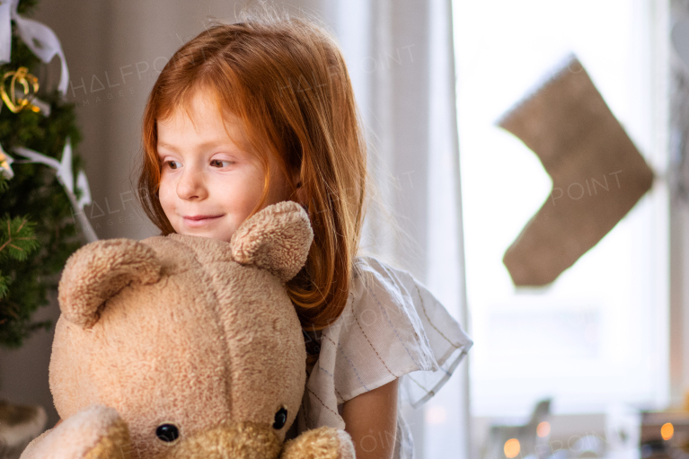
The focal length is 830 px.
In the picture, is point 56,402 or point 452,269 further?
point 452,269

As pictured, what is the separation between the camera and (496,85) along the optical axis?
69.0 inches

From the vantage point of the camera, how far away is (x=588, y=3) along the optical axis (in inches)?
70.7

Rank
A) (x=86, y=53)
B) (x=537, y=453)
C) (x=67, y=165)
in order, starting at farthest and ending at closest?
(x=537, y=453)
(x=86, y=53)
(x=67, y=165)

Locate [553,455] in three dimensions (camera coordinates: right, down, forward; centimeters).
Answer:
(43, 46, 171)

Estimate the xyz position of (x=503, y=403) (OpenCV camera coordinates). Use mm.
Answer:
(340, 376, 1796)

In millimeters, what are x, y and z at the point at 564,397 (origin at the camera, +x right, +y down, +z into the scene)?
(472, 363, 1812)

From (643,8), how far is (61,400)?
5.02 ft

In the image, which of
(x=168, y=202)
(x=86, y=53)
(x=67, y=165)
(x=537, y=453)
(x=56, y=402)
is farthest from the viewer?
(x=537, y=453)

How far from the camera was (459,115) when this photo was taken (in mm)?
1740

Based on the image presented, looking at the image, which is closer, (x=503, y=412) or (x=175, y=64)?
(x=175, y=64)

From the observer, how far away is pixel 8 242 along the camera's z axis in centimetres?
89

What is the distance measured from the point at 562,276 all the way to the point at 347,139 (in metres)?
0.98

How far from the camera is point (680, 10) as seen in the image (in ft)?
5.77

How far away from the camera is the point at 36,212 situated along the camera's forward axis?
1079mm

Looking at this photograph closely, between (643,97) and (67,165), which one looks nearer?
(67,165)

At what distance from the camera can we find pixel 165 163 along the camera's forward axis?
2.98ft

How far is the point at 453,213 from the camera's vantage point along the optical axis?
4.69 ft

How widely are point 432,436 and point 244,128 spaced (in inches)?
30.0

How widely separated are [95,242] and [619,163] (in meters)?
1.31

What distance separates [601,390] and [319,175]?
1.17 m

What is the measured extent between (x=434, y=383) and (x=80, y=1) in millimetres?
854

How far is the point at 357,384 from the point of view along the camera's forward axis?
87cm
